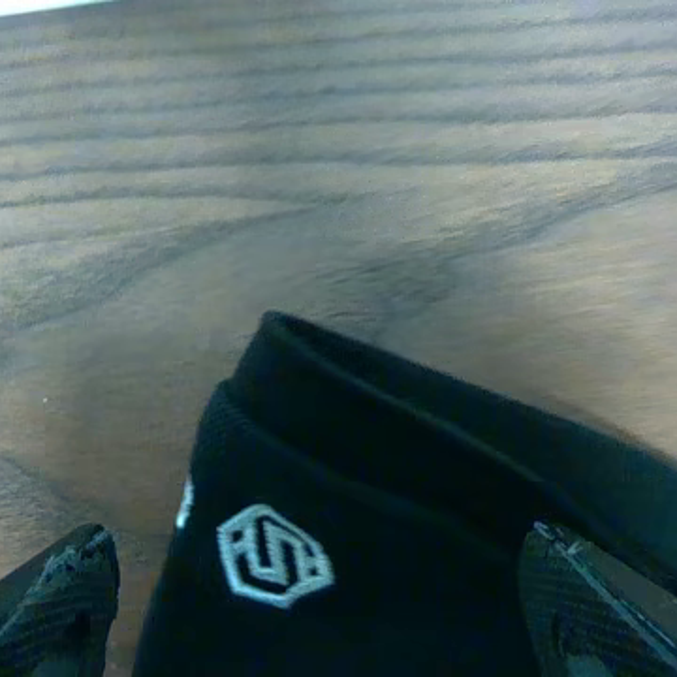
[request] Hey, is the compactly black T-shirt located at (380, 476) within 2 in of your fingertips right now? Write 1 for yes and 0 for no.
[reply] 1
